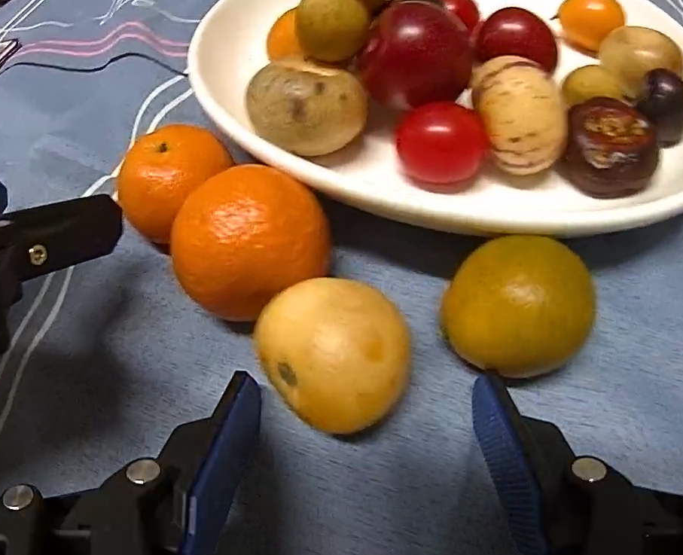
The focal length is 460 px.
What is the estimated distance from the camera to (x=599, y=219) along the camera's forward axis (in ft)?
0.356

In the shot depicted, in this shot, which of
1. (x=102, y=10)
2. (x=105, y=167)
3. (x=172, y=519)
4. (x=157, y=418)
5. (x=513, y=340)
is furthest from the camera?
(x=102, y=10)

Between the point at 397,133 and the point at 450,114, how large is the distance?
0.019 metres

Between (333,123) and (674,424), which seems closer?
(674,424)

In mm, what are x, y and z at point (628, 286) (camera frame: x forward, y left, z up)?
(131, -94, -4)

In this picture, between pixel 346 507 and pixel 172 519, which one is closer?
pixel 172 519

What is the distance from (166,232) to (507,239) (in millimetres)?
106

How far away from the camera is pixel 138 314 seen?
5.69 inches

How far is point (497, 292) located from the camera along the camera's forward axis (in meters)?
0.106

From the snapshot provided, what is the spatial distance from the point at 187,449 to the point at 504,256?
0.279 ft

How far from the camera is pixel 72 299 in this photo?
15.1 cm

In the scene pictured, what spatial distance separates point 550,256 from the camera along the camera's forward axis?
0.348 feet

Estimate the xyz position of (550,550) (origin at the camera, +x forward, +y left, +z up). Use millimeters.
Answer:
(60, -33, -45)

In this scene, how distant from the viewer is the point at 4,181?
0.639ft

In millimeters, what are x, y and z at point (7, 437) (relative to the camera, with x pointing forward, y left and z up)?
(122, 116, -56)

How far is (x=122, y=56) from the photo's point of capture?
23.5 cm

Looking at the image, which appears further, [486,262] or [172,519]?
[486,262]

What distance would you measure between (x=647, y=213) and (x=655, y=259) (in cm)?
3.8

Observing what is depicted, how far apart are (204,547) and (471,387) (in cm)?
8.1

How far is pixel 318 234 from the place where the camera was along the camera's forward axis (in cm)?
12.0

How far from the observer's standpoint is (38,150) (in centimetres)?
20.4

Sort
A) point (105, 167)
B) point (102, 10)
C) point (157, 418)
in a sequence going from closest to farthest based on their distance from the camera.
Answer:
point (157, 418), point (105, 167), point (102, 10)

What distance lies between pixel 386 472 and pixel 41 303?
138mm
